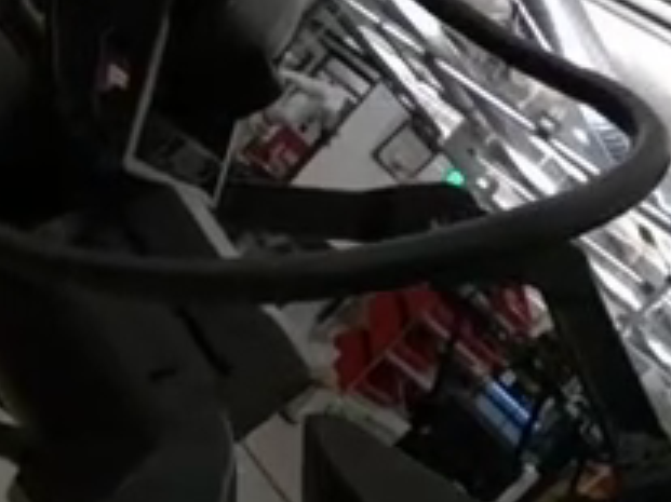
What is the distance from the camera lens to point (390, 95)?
4.717 metres

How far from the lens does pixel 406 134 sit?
4724mm

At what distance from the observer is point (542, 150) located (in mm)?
4788

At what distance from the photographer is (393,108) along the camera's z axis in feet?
15.476

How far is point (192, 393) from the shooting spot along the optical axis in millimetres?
221
